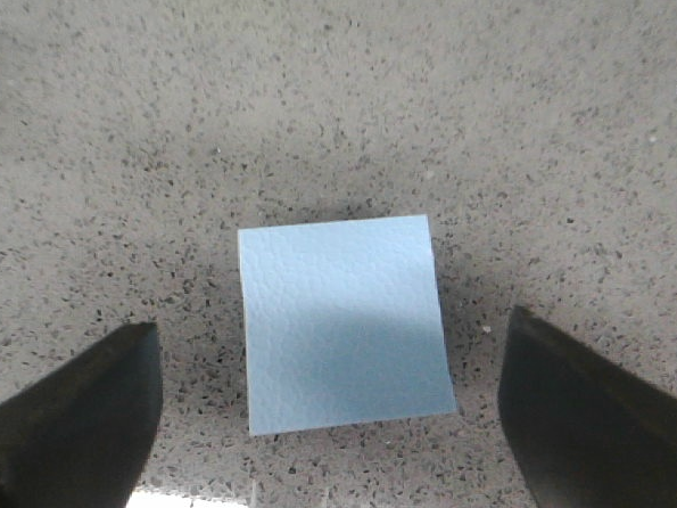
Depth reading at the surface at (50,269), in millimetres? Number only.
225
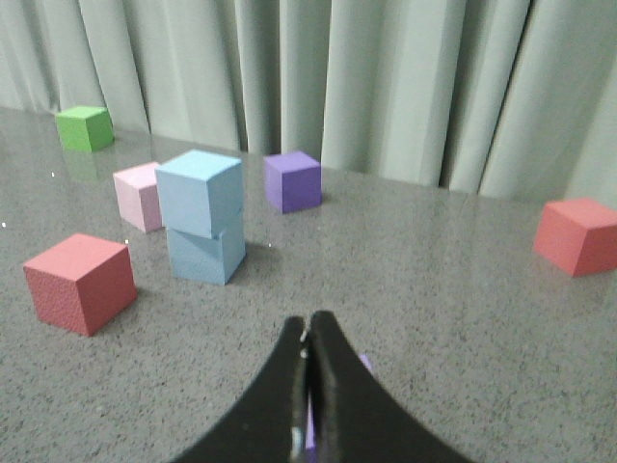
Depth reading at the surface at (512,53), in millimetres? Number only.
618
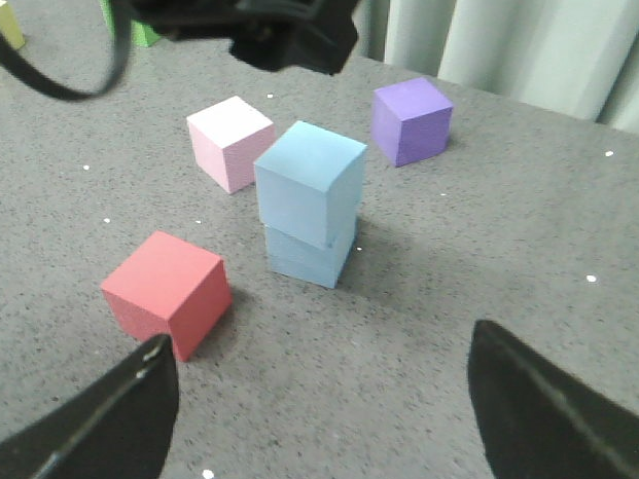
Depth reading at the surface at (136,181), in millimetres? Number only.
514
